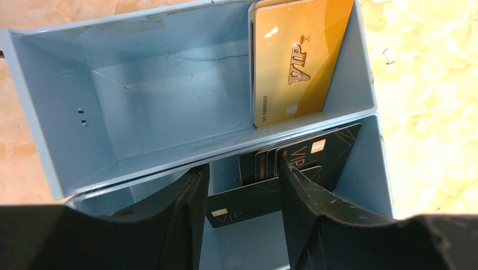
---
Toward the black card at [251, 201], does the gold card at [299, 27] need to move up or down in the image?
down
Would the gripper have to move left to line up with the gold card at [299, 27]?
no
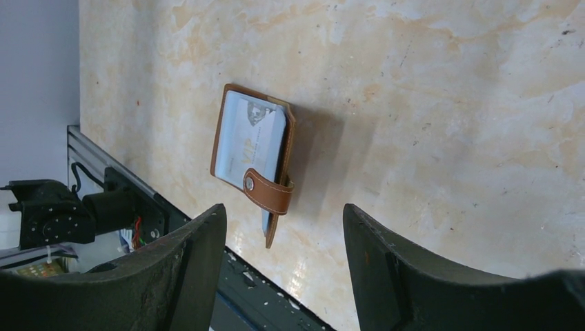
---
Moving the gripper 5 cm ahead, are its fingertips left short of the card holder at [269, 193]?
no
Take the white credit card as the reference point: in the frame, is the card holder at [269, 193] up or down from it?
down
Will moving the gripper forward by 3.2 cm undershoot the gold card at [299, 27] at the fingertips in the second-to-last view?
yes
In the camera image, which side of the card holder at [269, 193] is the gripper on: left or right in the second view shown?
right
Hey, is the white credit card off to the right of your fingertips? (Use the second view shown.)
no
